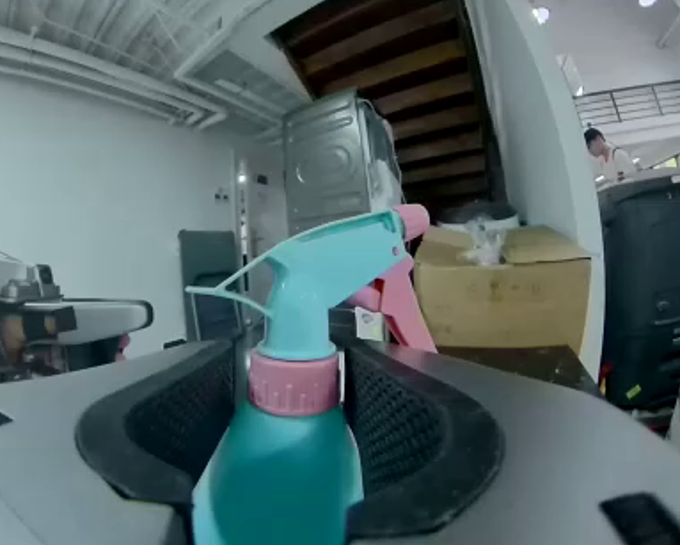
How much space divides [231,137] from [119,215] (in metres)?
1.642

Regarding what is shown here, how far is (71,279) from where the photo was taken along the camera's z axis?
143.9cm

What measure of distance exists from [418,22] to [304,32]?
81.3 cm

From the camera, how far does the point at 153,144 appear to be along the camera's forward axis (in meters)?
1.923

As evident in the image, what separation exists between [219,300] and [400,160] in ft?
7.245

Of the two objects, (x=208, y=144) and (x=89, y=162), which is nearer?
(x=89, y=162)

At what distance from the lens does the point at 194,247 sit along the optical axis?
2190mm

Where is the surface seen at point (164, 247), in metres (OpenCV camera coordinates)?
(-1.575, -0.161, 2.116)

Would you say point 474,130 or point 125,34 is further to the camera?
point 474,130

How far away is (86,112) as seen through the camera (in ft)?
4.402

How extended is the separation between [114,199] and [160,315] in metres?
1.077

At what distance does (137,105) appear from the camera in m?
1.632

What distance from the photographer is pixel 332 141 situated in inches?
49.28

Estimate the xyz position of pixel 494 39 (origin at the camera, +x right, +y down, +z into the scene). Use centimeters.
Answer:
(106.0, -138.1, 120.1)

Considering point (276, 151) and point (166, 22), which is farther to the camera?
point (276, 151)

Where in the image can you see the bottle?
(274, 462)

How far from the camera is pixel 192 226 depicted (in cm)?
236.8

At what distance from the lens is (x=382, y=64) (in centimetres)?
165.3
